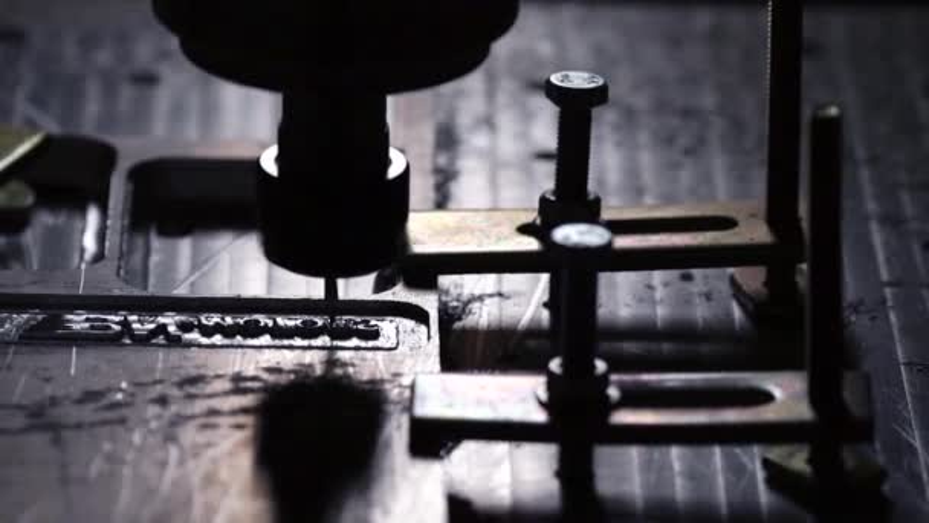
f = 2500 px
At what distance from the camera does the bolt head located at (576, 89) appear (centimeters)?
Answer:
Its depth is about 39.6 cm.
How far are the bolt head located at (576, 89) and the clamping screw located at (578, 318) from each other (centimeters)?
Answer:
About 5.1 cm.
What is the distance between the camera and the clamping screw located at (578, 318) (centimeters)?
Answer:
That's 35.9 cm.
